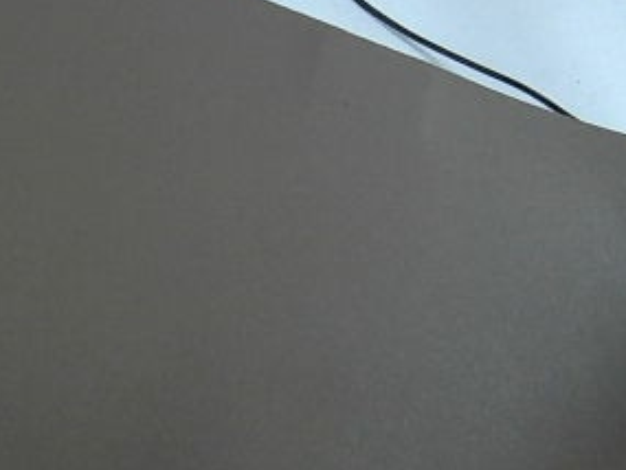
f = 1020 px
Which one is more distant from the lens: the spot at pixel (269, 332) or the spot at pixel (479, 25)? The spot at pixel (479, 25)
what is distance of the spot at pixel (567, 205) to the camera 33.8cm
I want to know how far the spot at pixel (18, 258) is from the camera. 26.0cm
